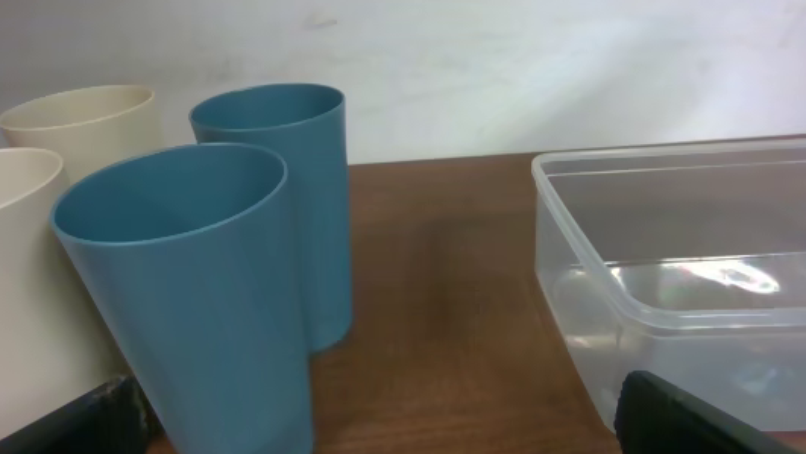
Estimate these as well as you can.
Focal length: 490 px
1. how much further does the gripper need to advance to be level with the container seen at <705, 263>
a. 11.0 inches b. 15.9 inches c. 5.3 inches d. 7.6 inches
a
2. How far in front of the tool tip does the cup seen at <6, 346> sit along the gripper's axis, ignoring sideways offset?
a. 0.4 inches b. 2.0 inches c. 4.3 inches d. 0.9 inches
c
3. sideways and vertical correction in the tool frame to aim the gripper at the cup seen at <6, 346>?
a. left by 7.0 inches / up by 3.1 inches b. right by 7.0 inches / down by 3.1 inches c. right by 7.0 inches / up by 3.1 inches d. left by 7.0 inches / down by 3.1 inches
d
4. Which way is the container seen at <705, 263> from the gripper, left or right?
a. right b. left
a
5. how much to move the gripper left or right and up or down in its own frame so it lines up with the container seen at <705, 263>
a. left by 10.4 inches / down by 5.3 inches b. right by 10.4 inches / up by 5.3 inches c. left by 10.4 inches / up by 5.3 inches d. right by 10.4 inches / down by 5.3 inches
d
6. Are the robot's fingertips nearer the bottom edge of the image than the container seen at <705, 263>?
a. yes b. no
a
